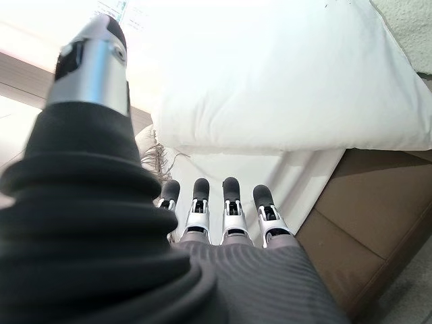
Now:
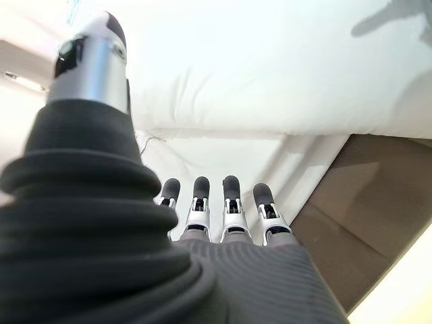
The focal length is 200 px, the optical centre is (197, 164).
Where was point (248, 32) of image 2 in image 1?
[250, 68]
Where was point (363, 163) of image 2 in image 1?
[359, 173]
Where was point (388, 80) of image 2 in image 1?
[362, 106]
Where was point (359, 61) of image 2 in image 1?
[337, 92]
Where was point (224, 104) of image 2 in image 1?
[233, 127]
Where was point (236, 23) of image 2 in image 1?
[241, 61]
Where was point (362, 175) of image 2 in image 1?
[359, 184]
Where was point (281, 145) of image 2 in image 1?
[282, 160]
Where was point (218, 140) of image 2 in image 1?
[232, 155]
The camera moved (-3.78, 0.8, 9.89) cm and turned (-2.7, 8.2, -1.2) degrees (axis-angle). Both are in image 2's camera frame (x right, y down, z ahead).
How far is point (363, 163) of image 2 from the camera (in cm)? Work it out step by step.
In image 1: (359, 173)
Lens distortion: small
Without the rotation = (359, 173) rotated by (2.7, -8.2, 1.2) degrees = (316, 166)
Parallax in x = 316 - 363 = -47 px
Pixels from centre = 316 - 197 = 119 px
Depth = (focal length * move right - pixels from centre * move ahead) / parallax = (200 * (-3.78) - 119 * 9.89) / (-47) = (-756 - 1176.91) / (-47) = -1932.91 / (-47) = 41.1 cm
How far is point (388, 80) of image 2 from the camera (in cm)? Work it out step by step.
In image 1: (362, 106)
Lens distortion: too large to triangulate
Estimated depth ~ 28.7 cm
